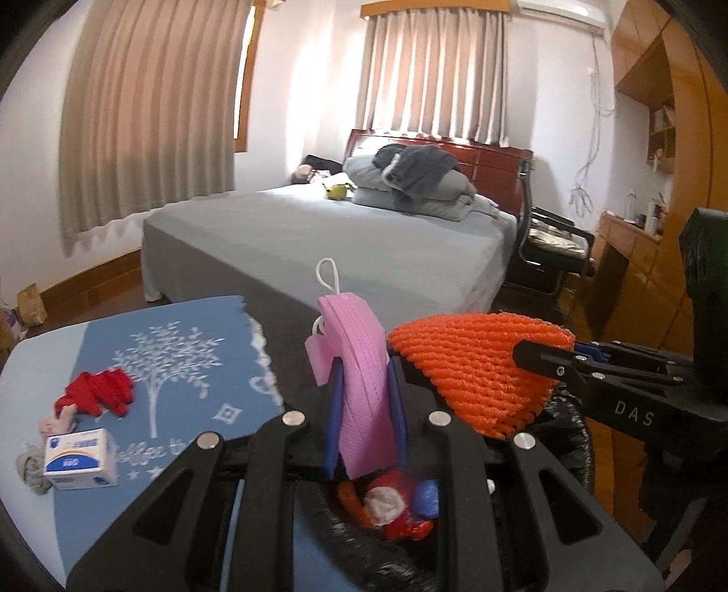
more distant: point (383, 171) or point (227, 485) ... Point (383, 171)
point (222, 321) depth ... 0.39 m
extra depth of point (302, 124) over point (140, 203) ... 1.16 m
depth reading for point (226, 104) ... 1.66 m
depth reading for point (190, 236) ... 0.95 m
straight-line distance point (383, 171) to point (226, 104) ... 1.55 m
